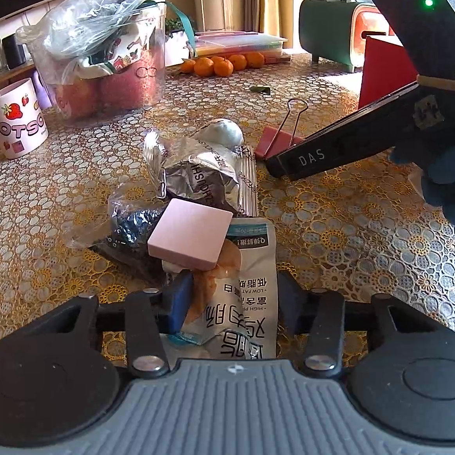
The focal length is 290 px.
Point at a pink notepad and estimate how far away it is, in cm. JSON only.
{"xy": [189, 234], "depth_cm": 16.5}
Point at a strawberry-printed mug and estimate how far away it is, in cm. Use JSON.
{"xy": [12, 112], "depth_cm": 29.1}
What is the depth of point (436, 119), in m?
0.105
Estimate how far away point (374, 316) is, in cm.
8.0
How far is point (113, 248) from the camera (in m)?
0.181
